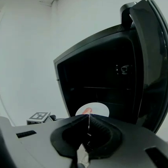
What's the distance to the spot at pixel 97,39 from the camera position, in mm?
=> 126 millimetres.
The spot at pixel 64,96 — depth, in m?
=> 0.329 metres.
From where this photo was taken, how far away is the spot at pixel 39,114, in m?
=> 0.168 metres.
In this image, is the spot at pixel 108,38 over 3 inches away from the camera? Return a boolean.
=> True
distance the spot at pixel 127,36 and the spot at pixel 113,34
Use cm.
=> 3.2 centimetres.
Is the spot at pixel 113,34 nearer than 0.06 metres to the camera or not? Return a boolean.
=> False
